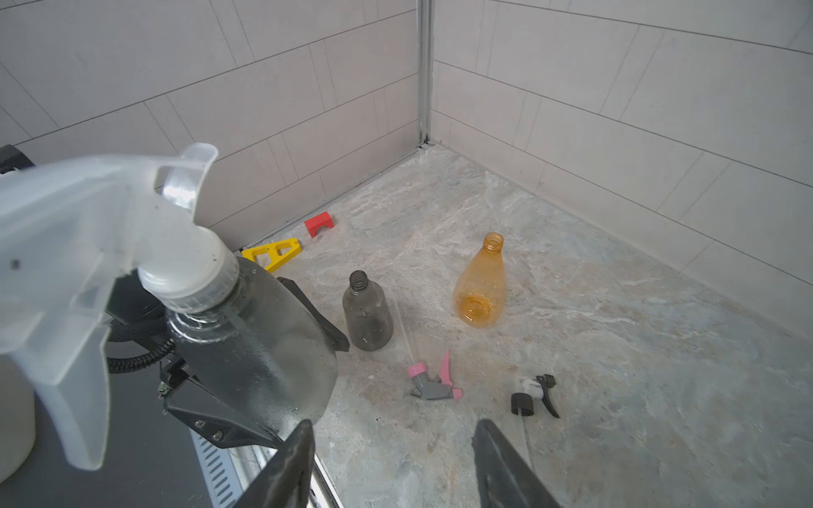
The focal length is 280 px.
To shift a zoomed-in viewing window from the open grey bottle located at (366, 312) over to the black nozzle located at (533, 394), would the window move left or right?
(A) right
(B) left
(A)
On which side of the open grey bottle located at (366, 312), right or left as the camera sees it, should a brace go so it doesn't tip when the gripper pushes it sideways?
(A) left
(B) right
(A)
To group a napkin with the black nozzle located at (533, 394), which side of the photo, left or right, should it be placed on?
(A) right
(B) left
(A)
